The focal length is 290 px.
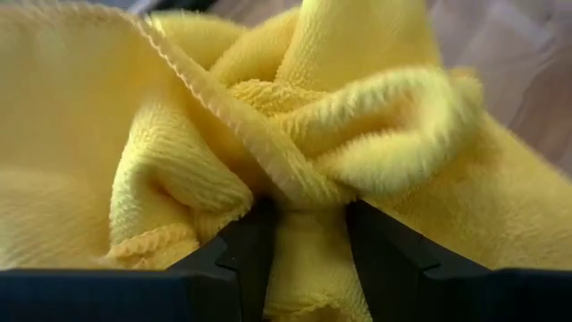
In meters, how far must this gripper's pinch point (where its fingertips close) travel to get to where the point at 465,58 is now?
0.21

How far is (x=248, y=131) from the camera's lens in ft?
0.28

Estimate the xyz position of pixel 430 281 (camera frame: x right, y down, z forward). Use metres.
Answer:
(0.028, 0.023, 0.056)

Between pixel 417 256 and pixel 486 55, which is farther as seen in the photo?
pixel 486 55

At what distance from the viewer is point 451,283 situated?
0.05 metres

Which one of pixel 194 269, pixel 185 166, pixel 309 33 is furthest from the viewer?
pixel 309 33

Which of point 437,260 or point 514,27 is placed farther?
point 514,27

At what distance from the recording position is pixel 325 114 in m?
0.09

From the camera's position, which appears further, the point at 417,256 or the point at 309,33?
the point at 309,33

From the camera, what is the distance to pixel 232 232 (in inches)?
2.99

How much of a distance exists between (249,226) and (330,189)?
0.03m

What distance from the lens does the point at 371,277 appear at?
83 millimetres

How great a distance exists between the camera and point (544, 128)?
22.5cm

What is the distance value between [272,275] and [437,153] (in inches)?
2.47

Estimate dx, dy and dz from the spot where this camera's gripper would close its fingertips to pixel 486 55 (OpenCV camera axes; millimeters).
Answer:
(155, -110, 129)

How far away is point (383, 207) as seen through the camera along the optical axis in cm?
10.6

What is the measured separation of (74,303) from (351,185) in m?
0.07

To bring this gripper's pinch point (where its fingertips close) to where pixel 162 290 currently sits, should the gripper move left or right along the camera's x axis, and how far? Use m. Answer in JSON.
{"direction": "left", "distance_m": 0.025}

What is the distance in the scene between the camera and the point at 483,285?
0.04 meters

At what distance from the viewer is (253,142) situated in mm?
86

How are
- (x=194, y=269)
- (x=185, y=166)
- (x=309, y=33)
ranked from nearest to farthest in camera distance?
1. (x=194, y=269)
2. (x=185, y=166)
3. (x=309, y=33)

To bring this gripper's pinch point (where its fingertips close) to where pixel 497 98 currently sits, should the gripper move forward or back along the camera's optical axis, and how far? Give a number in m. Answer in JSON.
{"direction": "forward", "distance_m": 0.118}

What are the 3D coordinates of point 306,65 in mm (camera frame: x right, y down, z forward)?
(7, -37, 108)

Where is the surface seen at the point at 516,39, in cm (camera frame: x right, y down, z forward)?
(19.6, -10.7, 24.6)

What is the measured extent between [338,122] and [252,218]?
0.133 feet

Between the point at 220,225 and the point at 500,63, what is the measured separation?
0.27 metres

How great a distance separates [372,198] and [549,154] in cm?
21.0
